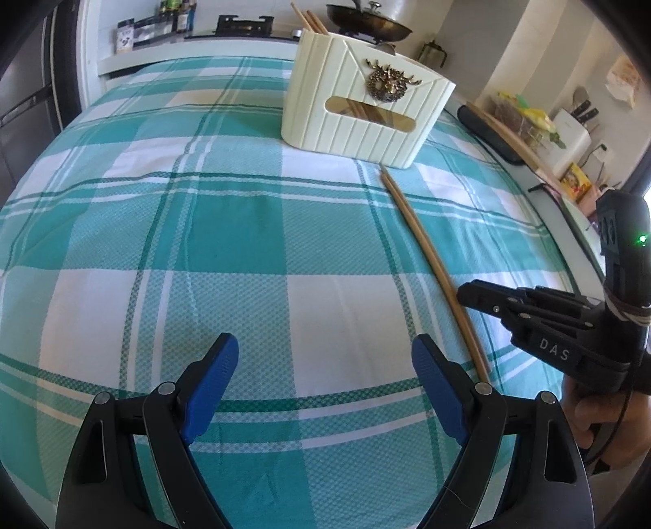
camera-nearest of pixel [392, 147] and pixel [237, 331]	Pixel [237, 331]
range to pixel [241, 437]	0.097 metres
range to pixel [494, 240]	0.249 metres
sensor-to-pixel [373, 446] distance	0.108 metres
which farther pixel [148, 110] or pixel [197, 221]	Pixel [148, 110]
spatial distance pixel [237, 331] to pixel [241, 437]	0.057 metres
